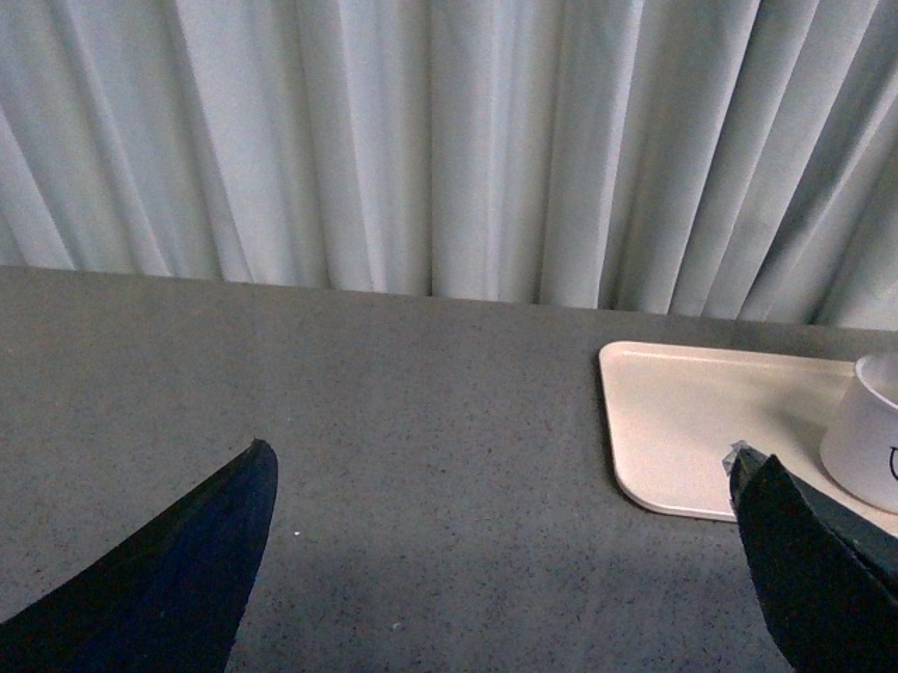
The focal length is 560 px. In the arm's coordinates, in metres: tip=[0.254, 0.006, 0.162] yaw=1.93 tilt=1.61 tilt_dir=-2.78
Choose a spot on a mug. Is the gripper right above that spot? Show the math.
Mug: at (859, 447)
Where the gripper would land: below the image
Error right in the image ≈ 0.280 m
Error up in the image ≈ 0.225 m
Image right, in the arm's axes = (cos(yaw), sin(yaw)) = (cos(1.93), sin(1.93)) = (-0.352, 0.936)
Image up, in the arm's axes = (-sin(yaw), cos(yaw)) = (-0.936, -0.352)
Move = error right × image right + error up × image up = 0.280 × (-0.352, 0.936) + 0.225 × (-0.936, -0.352) = (-0.309, 0.183) m
Target = tip + move = (0.254, 0.006) + (-0.309, 0.183) = (-0.055, 0.189) m
Distance to move = √((-0.309)² + 0.183²) = 0.359 m
Lined up (within 0.02 m)? 0.359 ≥ 0.02, so no
